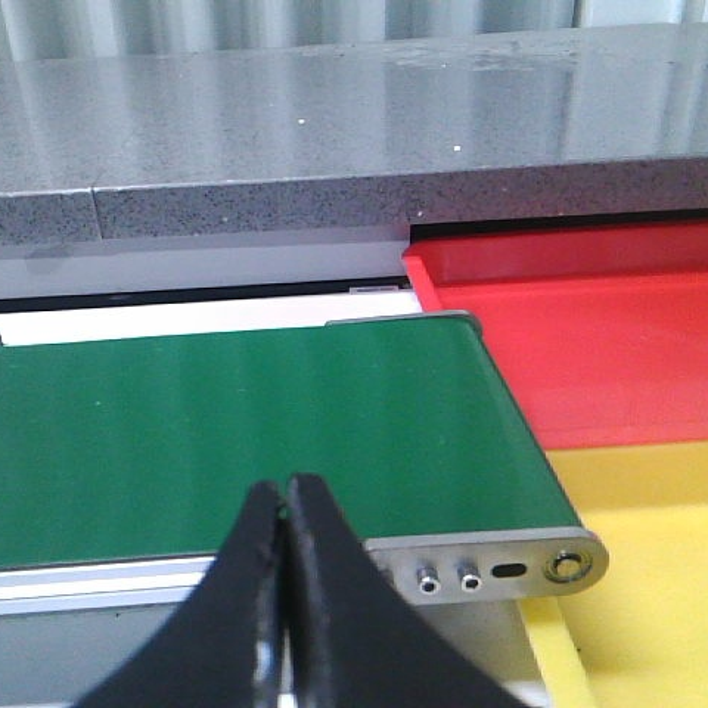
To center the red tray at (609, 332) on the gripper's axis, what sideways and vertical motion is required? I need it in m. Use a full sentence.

In the tool frame, pointing the fingers straight at the red tray at (609, 332) calls for a shift of 0.209m right and 0.094m down.

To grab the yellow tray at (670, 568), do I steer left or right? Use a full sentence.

To center on the yellow tray at (670, 568), the arm must translate right.

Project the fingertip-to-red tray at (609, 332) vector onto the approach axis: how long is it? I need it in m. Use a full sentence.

The forward distance from the fingertips along the tool axis to the red tray at (609, 332) is 0.352m.

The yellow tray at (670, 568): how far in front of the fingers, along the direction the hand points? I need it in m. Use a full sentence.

The approach-axis offset between the TCP and the yellow tray at (670, 568) is 0.157m.

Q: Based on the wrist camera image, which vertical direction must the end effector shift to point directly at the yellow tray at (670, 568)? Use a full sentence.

In this camera frame, the fingers aim at the yellow tray at (670, 568) once they move down.

